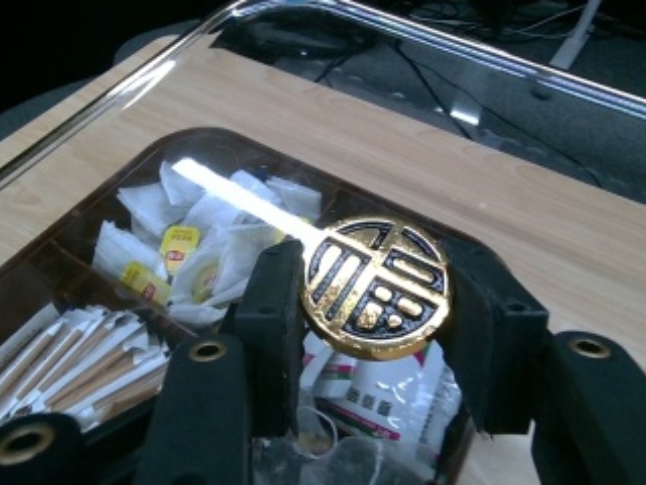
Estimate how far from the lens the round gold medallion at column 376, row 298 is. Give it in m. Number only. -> 0.089
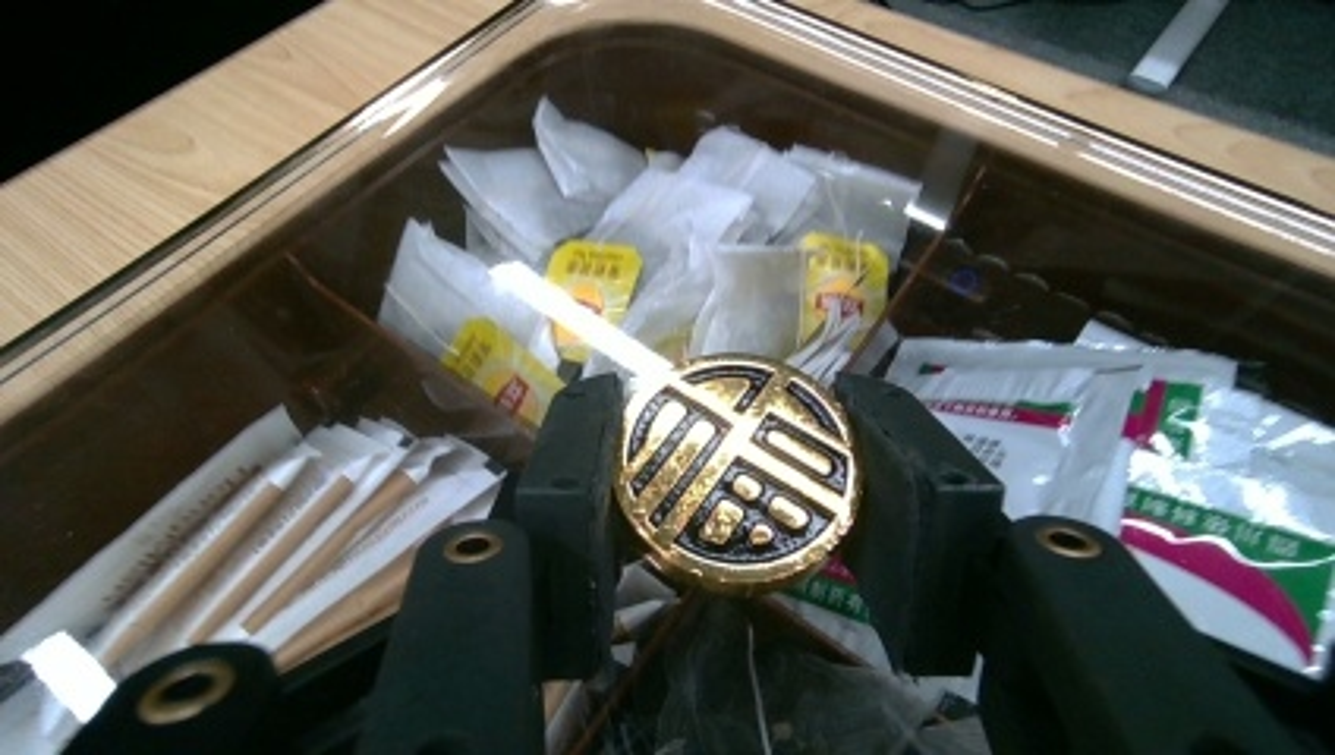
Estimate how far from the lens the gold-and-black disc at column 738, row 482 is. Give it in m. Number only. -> 0.088
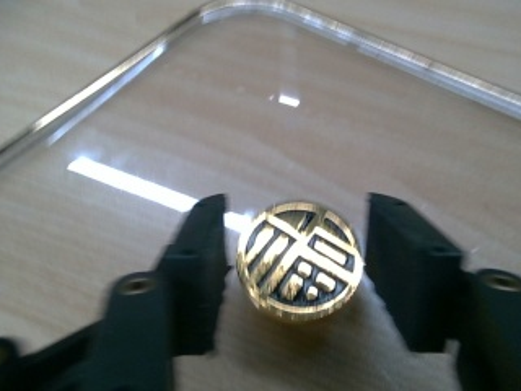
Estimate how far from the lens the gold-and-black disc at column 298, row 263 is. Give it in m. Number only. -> 0.090
